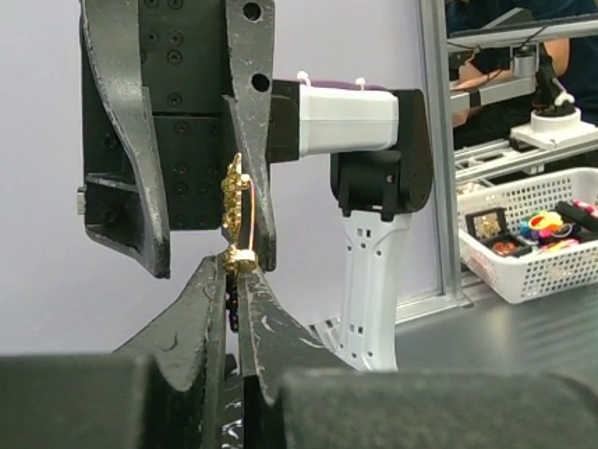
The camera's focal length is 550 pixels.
I need to know which of the point at <506, 180> and the point at <110, 219> is farther from the camera. Answer: the point at <506, 180>
I'm trying to tell which is farther from the camera, the point at <53, 229> or the point at <183, 161>. Answer: the point at <53, 229>
farther from camera: the point at <279, 214> or the point at <556, 216>? Answer: the point at <556, 216>
